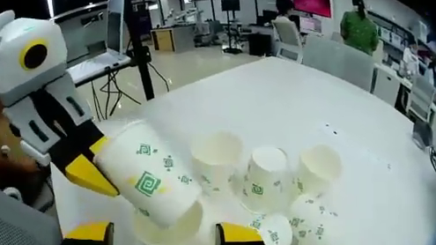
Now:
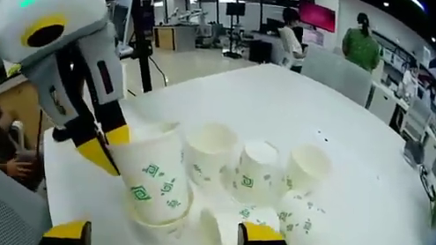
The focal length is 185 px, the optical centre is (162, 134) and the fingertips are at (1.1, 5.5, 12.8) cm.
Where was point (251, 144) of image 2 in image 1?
[258, 150]
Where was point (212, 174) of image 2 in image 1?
[221, 184]
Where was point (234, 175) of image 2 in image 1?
[244, 183]
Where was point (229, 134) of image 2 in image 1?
[235, 142]
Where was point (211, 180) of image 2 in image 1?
[220, 190]
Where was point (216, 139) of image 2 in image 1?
[221, 149]
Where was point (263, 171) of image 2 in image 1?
[273, 178]
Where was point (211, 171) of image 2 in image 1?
[219, 181]
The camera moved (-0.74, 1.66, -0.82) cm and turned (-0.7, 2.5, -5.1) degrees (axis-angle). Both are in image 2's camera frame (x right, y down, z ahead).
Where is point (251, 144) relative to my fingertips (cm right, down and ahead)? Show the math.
Match in image 1: (258, 150)
Lens distortion: too large to triangulate
Depth by eye: about 23.6 cm
Right of the camera: about 12.3 cm
Down from the camera: about 1.4 cm
Offset = (right, down, depth) - fingertips = (12.3, 1.4, 23.6) - (1.1, 5.5, 12.8) = (11.2, -4.1, 10.8) cm
Between the fingers? no
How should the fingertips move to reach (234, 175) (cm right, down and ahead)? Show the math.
Match in image 1: (244, 183)
Lens distortion: too large to triangulate
Depth by eye: about 25.5 cm
Right of the camera: about 10.6 cm
Down from the camera: about 6.2 cm
Offset = (right, down, depth) - fingertips = (10.6, 6.2, 25.5) - (1.1, 5.5, 12.8) = (9.5, 0.7, 12.7) cm
Between the fingers? no
